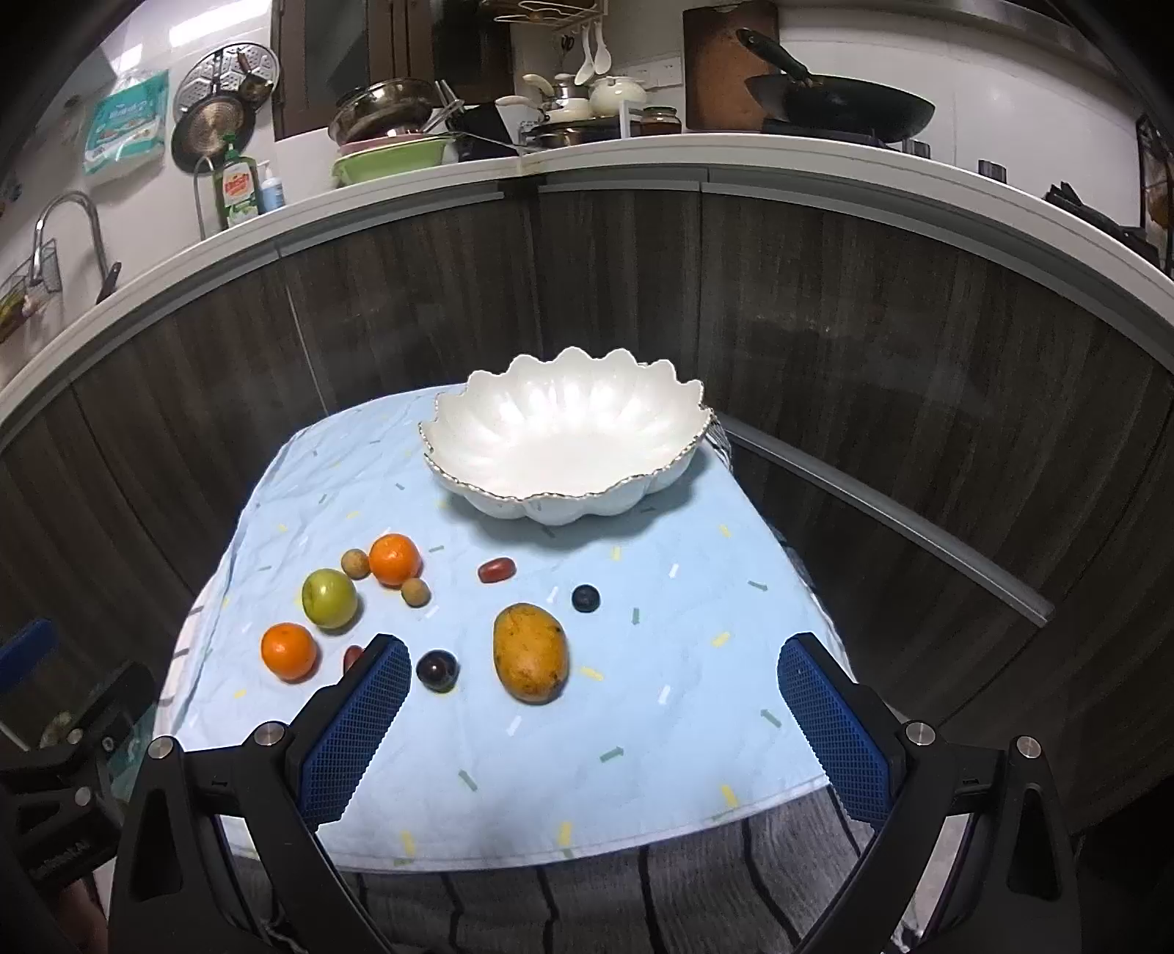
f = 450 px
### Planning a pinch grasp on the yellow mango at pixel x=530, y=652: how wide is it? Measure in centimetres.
4.9

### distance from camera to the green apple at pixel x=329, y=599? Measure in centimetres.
29.9

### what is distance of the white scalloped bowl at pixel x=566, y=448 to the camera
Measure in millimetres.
490

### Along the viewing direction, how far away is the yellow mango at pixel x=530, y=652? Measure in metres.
0.266

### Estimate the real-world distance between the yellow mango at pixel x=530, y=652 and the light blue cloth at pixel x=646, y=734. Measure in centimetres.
8.8

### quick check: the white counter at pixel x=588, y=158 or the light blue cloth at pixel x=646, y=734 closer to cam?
light blue cloth

